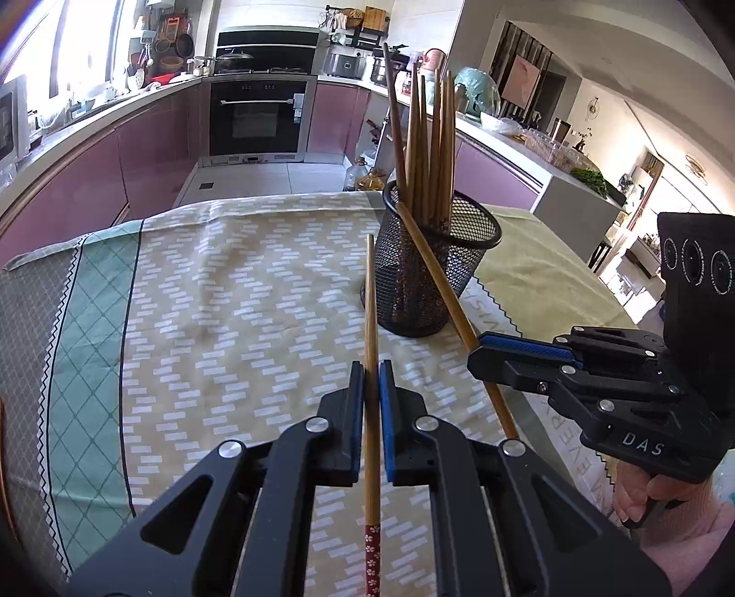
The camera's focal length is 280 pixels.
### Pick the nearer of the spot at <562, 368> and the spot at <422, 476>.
spot at <422, 476>

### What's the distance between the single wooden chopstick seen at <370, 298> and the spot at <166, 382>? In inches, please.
5.8

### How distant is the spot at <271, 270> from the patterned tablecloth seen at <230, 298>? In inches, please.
1.8

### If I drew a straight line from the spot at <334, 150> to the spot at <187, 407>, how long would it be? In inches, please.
97.9

